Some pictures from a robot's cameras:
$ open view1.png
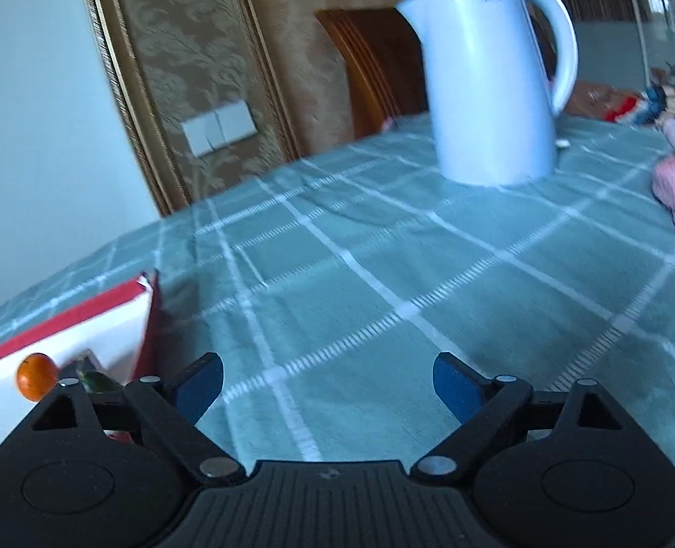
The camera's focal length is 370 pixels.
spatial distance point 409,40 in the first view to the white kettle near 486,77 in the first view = 95.3 cm.
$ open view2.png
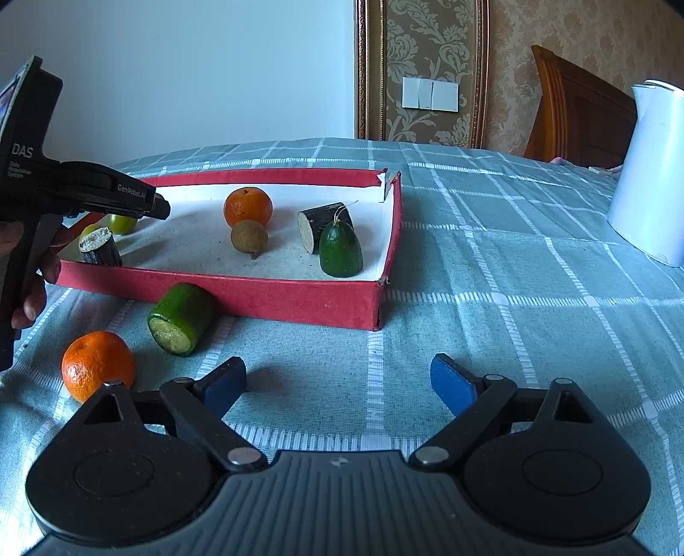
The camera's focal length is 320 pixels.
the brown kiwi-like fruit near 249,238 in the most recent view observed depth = 23.3 cm.
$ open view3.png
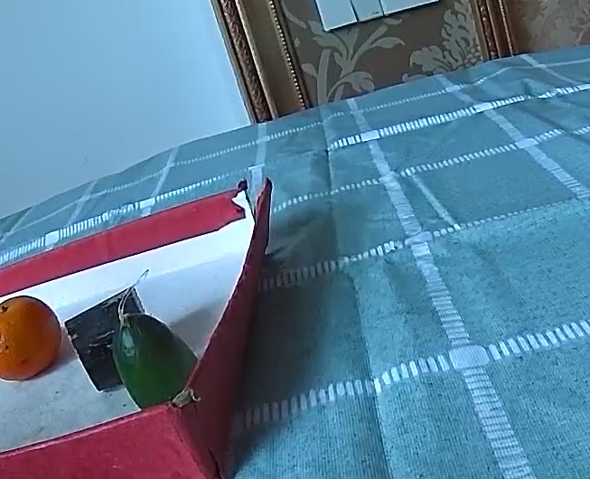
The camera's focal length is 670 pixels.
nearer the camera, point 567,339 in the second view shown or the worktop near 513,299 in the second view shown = Point 567,339 in the second view shown.
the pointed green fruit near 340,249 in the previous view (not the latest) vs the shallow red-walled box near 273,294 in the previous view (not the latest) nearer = The shallow red-walled box.
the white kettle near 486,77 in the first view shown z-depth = 30.9 cm.
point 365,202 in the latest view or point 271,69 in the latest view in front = Point 365,202 in the latest view.
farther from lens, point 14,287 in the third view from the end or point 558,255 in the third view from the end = Point 14,287 in the third view from the end.
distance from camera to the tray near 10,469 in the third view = 19.6 cm.
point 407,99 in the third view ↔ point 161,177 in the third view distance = 22.5 cm.
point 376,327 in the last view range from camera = 25.7 cm.
